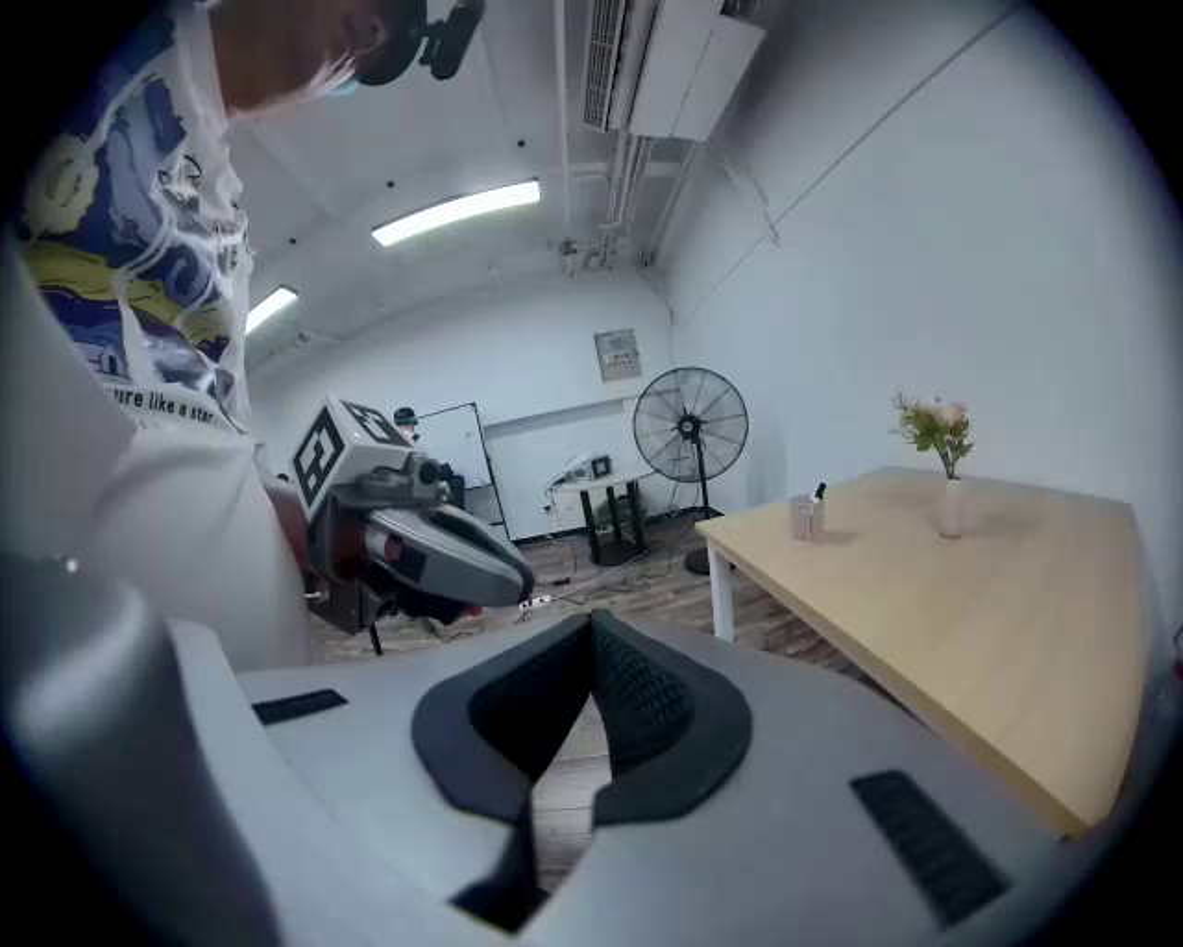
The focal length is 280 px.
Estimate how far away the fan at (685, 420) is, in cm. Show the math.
Physical size: about 78.1 cm
Opposite edges: (650, 387), (732, 464)
Size in pixels = sqrt((732 - 650)^2 + (464 - 387)^2) = 112 px
Depth = focal length * physical size / size in pixels = 280 * 78.1 / 112 = 195.2 cm
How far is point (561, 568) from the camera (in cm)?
232.5
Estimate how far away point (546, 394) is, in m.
2.919
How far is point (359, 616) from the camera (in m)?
0.149
